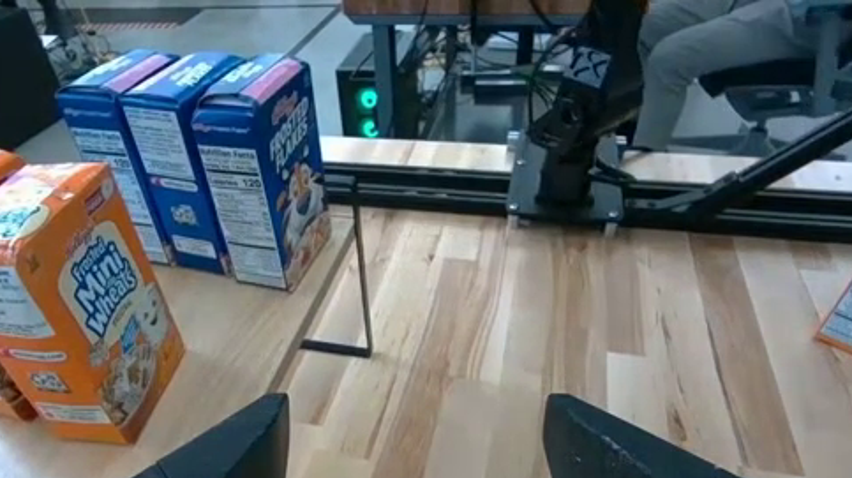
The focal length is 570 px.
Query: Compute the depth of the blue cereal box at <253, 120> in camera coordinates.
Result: 29.2 cm.
